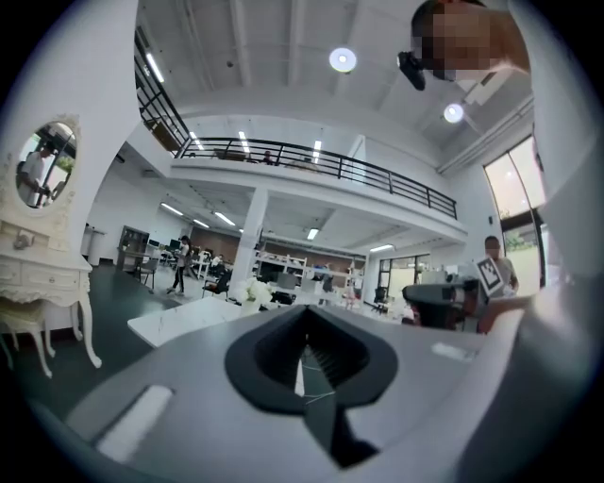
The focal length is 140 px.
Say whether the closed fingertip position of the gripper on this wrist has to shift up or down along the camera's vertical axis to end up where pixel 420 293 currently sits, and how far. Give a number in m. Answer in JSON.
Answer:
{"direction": "down", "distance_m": 0.032}

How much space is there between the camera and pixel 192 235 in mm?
6133

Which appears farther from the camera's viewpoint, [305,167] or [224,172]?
[305,167]

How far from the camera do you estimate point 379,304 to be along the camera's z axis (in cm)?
599.8

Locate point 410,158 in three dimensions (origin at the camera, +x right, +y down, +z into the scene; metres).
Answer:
(3.561, -2.719, 3.686)

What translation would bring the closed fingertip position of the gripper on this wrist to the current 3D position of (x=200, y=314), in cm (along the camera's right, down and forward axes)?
(-59.7, 37.5, 55.3)

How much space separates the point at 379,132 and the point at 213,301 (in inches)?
211.11

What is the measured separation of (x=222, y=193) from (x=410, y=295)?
4.25 meters

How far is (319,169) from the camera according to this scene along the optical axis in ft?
10.21

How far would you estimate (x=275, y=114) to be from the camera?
322.3 cm

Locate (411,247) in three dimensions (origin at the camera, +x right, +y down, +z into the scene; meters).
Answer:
(4.749, 0.310, 5.317)

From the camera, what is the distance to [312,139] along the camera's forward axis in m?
5.14

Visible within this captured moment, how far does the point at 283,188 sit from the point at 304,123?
403.4 centimetres

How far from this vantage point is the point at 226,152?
9.116ft

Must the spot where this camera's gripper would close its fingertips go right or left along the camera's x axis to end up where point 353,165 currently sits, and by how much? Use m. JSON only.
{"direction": "right", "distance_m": 1.288}

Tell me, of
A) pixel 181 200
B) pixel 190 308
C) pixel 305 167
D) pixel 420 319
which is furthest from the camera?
pixel 181 200

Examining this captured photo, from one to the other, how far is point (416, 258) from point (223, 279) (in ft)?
24.41

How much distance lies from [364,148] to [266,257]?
158.47 inches

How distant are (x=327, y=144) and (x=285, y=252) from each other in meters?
5.24

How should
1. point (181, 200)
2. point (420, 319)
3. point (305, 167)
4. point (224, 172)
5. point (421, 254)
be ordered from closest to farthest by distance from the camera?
point (420, 319)
point (224, 172)
point (305, 167)
point (181, 200)
point (421, 254)

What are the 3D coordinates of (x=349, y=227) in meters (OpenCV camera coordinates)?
(1.517, -0.413, 4.470)

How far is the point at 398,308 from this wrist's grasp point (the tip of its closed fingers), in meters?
7.11

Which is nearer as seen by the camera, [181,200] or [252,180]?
[252,180]

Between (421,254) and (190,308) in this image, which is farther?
(421,254)

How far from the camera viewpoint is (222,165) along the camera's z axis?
7.911 ft

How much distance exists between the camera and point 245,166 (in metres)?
2.44

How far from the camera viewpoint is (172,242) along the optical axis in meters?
5.15
